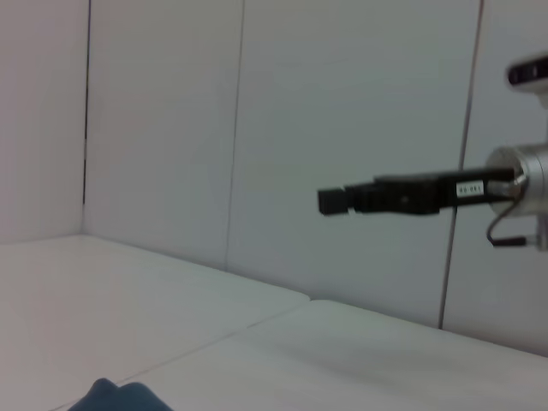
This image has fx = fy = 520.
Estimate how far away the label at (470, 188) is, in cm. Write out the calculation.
True span ≈ 2.1 cm
Edges: (457, 190), (483, 187)
Span in pixels = √((483 - 457)² + (190 - 187)²) = 26 px
Distance from the camera = focal length × true span / span in pixels = 520 × 2.1 / 26 = 42.0 cm
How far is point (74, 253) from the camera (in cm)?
99.6
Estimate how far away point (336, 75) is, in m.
0.810
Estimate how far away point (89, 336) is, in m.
0.615
